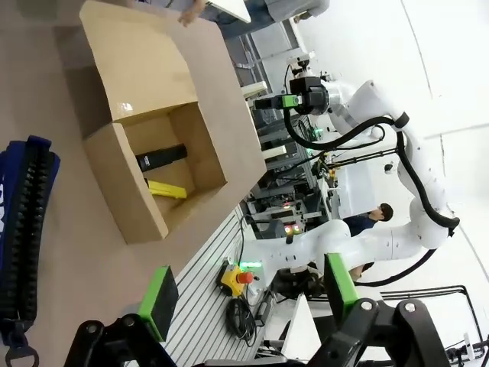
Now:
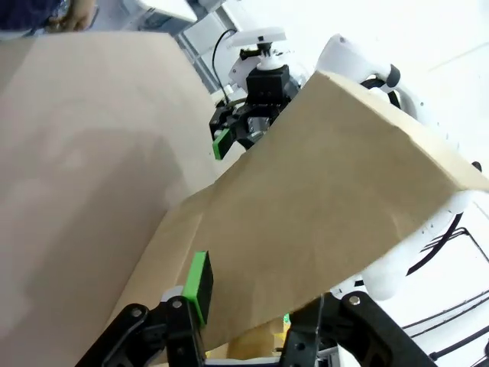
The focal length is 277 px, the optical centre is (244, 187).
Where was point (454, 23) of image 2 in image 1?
out of view
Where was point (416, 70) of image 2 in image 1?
[459, 124]
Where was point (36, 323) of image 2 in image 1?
[72, 110]
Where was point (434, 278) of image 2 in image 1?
hidden
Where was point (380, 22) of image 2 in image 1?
[435, 69]
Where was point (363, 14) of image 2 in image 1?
[420, 58]
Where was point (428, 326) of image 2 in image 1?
out of view
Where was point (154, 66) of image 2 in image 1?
[194, 39]
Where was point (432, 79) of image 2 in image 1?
[472, 137]
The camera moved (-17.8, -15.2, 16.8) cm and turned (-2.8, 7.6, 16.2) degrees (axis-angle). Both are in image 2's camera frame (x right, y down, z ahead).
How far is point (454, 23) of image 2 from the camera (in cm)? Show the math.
Same point in image 1: out of view, so can't triangulate
Estimated depth ~ 252.8 cm
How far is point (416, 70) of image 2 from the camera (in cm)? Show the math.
Same point in image 1: (459, 124)
Lens distortion: too large to triangulate
Estimated depth ~ 310.3 cm
